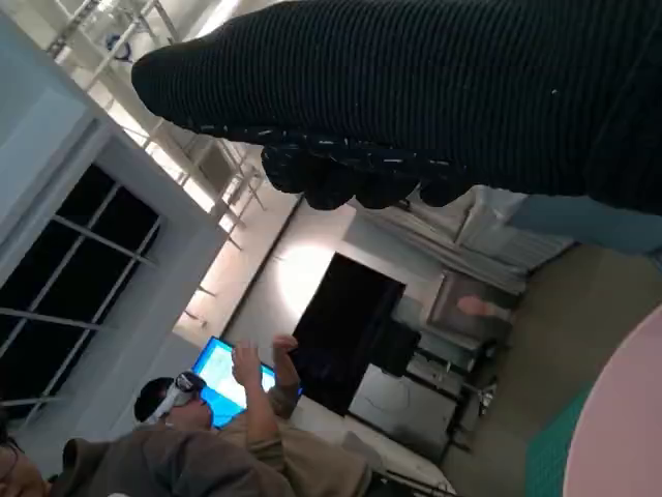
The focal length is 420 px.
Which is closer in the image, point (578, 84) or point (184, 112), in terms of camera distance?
point (578, 84)

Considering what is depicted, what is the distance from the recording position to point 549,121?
6.4 centimetres

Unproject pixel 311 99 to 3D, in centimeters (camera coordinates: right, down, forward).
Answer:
(-0.3, -2.8, 8.0)

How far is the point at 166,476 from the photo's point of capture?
0.665 metres

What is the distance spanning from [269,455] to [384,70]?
1.064 m

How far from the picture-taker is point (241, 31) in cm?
8.6

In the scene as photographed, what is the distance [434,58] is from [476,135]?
0.048 ft

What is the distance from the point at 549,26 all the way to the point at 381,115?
0.095ft

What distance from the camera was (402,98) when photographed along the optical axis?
2.89 inches

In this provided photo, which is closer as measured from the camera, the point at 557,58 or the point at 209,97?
the point at 557,58

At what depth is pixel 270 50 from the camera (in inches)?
3.23

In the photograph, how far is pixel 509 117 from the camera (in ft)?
0.219

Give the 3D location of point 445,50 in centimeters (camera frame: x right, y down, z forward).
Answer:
(1.9, -3.3, 7.0)

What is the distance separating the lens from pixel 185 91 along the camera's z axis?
0.300 ft

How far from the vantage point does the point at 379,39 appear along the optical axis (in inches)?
2.92
